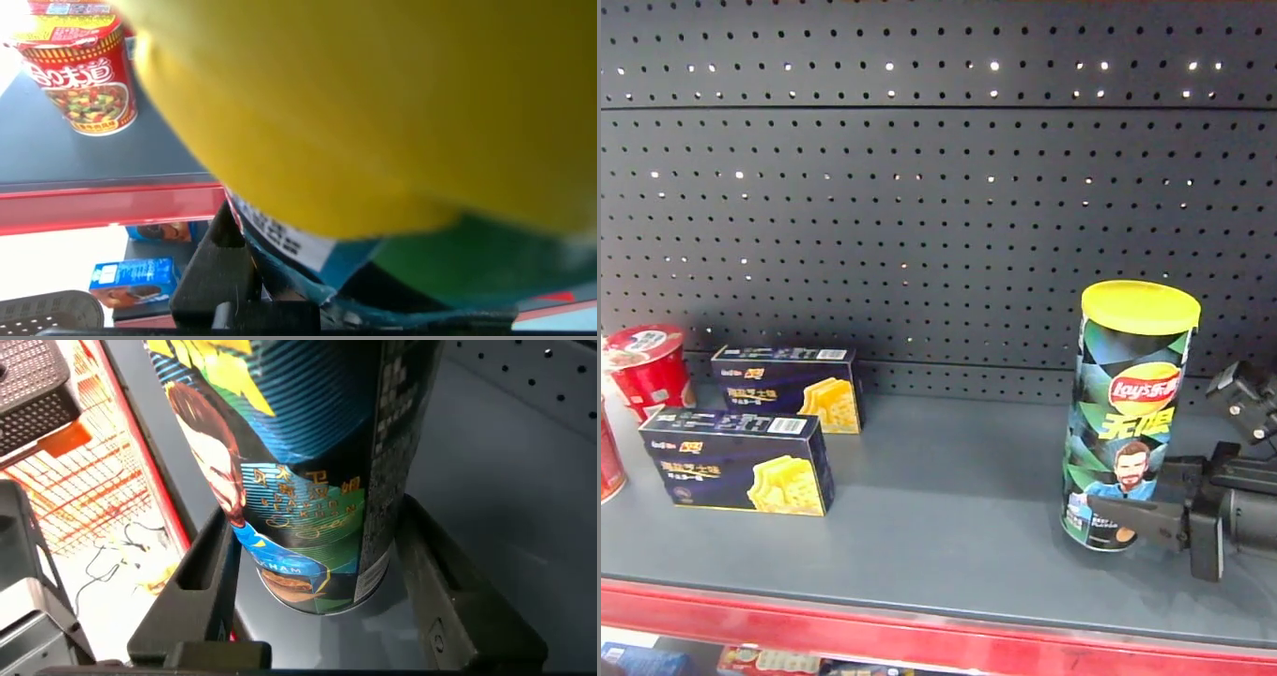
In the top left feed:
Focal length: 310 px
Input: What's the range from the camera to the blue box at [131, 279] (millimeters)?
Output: Looks like 461 mm.
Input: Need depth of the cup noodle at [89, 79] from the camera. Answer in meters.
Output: 0.259 m, roughly.
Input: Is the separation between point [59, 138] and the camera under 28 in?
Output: Yes.
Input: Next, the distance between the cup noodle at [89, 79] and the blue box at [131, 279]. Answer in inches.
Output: Approximately 12.8 in.
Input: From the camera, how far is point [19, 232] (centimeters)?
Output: It's about 27.5 cm away.
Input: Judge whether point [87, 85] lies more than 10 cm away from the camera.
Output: Yes.
